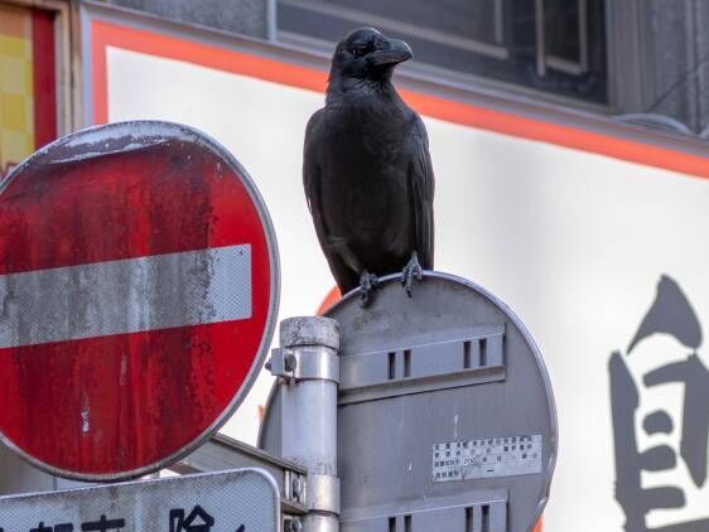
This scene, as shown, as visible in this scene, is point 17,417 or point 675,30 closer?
point 17,417

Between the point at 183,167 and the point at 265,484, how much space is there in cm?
64

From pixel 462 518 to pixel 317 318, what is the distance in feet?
1.56

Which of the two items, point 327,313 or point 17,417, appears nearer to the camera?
point 17,417

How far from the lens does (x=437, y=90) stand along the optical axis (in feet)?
48.5

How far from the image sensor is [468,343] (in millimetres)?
5844

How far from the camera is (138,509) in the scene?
15.8 ft

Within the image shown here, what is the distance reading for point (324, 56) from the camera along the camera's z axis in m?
14.1

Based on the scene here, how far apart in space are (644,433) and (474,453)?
9.72 metres

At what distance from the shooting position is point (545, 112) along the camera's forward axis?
1559cm

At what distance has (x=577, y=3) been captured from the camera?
58.8ft

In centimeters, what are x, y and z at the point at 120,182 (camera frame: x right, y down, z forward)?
(-32, -12, 524)

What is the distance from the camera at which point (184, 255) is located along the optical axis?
16.7 ft

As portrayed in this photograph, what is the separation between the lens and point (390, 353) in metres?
5.99

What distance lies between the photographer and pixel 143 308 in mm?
5059

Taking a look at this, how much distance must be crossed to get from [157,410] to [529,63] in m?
12.6

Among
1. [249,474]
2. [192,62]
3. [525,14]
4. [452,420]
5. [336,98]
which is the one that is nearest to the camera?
[249,474]

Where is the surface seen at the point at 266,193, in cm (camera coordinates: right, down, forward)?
(-31, -26, 1342)

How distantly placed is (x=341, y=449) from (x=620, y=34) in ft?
40.3

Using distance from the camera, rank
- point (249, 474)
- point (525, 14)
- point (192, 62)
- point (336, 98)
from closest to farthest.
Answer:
point (249, 474) → point (336, 98) → point (192, 62) → point (525, 14)

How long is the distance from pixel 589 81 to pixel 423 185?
8.19 metres

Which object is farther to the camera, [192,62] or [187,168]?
[192,62]

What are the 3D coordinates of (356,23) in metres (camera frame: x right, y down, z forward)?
(0.01, -1.03, 16.19)
